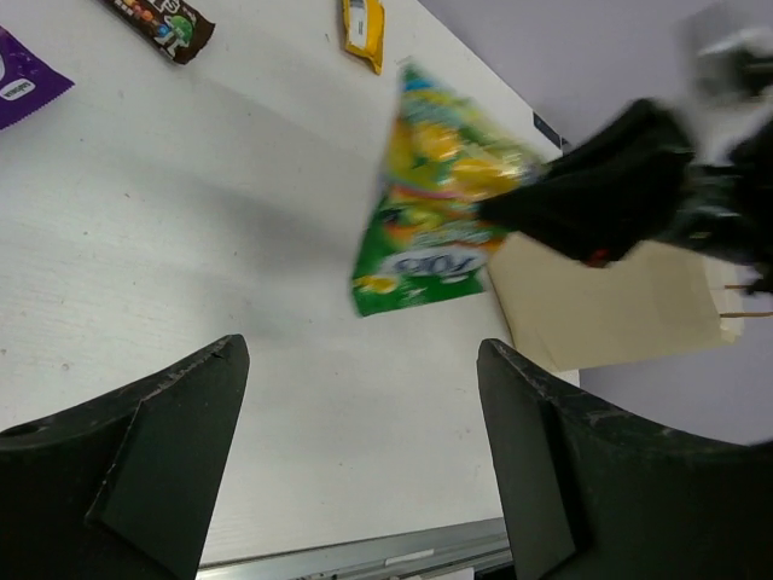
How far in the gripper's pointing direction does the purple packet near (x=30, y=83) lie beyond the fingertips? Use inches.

8.8 in

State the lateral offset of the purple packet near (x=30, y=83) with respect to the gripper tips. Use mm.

228 mm left

